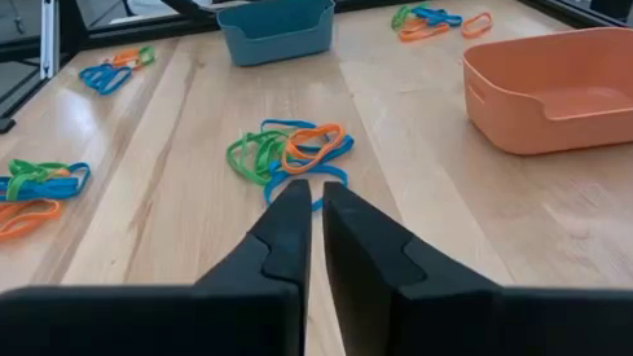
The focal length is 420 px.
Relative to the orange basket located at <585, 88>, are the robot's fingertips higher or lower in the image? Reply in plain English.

In the image, the robot's fingertips appear lower than the orange basket located at <585, 88>.

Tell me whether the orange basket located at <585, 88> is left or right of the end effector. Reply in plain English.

Going by the photo, right.

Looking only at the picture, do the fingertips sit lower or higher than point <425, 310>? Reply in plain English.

In the picture, the fingertips appear higher than point <425, 310>.

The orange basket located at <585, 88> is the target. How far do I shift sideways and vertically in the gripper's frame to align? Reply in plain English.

Move the gripper 0.270 m to the right and 0.047 m down.

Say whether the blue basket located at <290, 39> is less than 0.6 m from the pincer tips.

Yes

